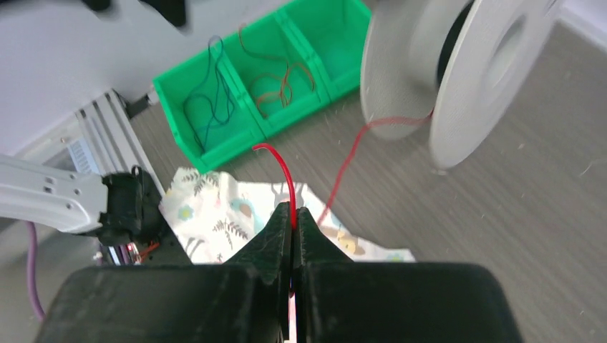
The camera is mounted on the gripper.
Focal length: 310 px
distance from camera to point (312, 94)?
About 49 cm
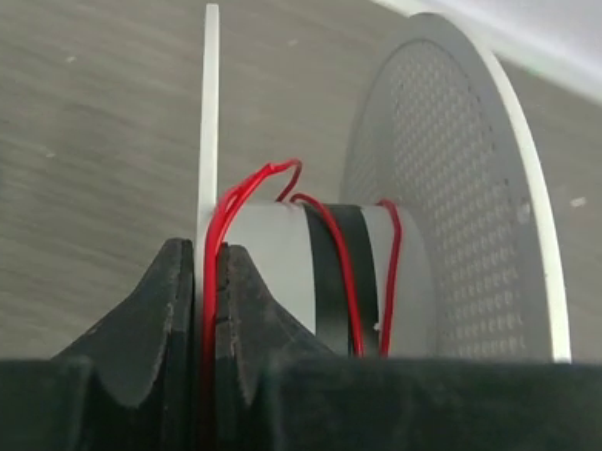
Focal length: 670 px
distance from camera to point (456, 0)?
About 60 cm
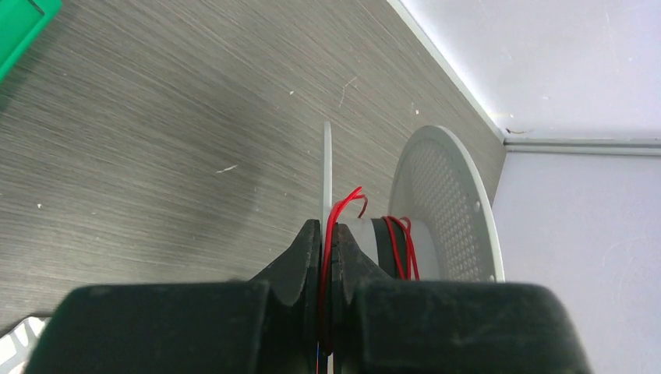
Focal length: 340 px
distance from camera to point (358, 169)?
About 50 cm
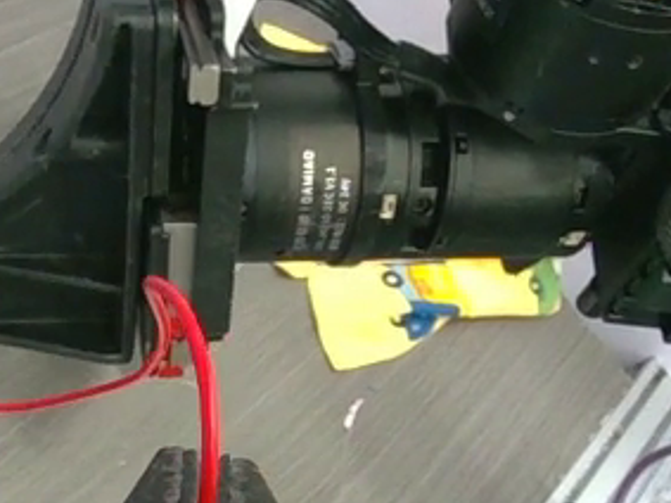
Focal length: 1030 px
distance from camera to point (119, 323)?
About 29 cm
